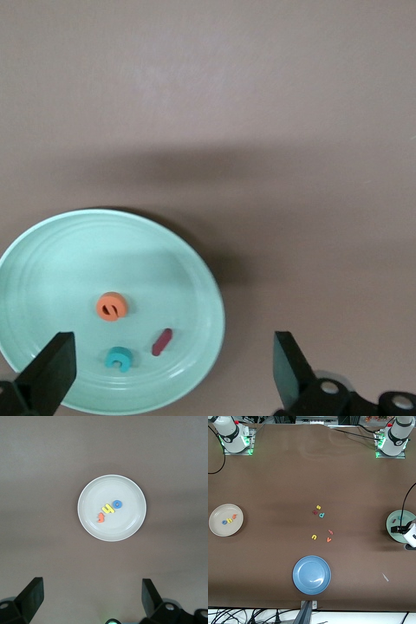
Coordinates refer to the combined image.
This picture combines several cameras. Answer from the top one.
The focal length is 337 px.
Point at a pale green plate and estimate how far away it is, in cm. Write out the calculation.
Location: (30, 260)
Endpoints: (11, 244), (202, 378)
Size in pixels = √((202 − 11)² + (378 − 244)²) = 233 px
True size ≈ 19.6 cm
Distance from the camera = focal length × true size ÷ size in pixels = 337 × 19.6 ÷ 233 = 28.3 cm
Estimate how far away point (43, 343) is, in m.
0.306
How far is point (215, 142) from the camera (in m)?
0.265
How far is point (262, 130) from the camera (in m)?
0.262
